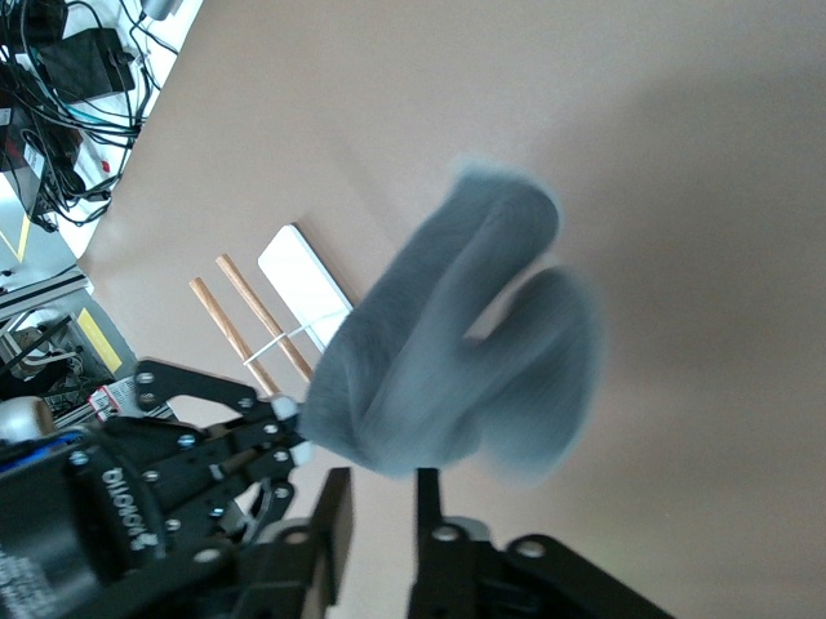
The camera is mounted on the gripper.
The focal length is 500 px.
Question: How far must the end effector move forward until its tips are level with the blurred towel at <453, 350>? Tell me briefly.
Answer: The gripper's remaining advance to be level with the blurred towel at <453, 350> is 2.9 cm.

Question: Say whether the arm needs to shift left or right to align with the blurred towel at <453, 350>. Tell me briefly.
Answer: In this image, the blurred towel at <453, 350> sits on the gripper's right.

